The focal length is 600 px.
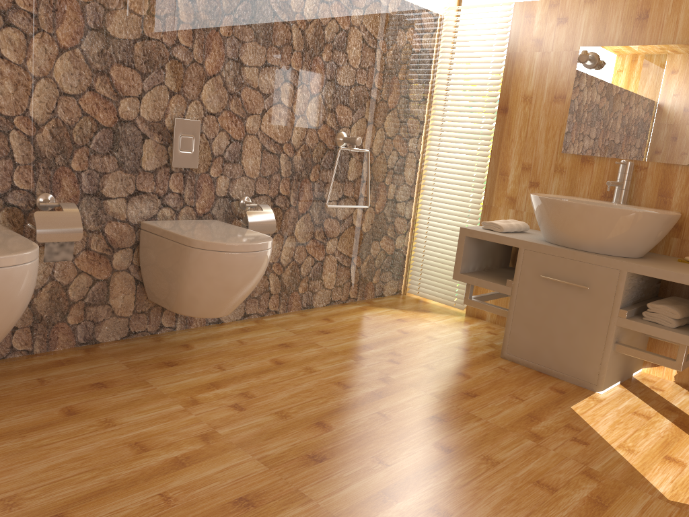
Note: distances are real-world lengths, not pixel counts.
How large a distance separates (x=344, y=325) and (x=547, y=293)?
100 cm

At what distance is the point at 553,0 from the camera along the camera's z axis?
3057 mm

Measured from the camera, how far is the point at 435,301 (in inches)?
148

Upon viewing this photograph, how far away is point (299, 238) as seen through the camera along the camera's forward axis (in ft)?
10.1

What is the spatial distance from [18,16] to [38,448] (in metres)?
1.37

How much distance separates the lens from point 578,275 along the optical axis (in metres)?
2.55

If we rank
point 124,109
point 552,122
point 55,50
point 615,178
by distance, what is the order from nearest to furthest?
point 55,50 < point 124,109 < point 615,178 < point 552,122

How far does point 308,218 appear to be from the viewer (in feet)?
10.1

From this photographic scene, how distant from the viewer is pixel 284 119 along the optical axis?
9.30 ft

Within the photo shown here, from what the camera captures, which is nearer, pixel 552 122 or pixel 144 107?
pixel 144 107

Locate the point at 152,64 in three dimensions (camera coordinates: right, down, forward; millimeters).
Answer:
(-745, -753, 2314)

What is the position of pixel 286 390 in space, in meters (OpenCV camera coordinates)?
(-0.21, 0.48, 2.20)

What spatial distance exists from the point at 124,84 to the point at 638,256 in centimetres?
220

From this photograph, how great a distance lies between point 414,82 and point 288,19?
99 cm

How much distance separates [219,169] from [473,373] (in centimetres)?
143

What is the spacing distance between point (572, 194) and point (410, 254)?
3.56 feet

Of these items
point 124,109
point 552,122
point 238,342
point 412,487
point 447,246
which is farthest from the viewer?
point 447,246

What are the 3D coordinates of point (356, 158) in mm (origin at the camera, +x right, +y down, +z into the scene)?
(64, -542, 3239)

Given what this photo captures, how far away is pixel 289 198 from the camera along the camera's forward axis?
2.96 m

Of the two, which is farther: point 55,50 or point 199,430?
point 55,50

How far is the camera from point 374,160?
3347mm

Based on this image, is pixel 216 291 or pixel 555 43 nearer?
pixel 216 291

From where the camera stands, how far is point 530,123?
318 centimetres
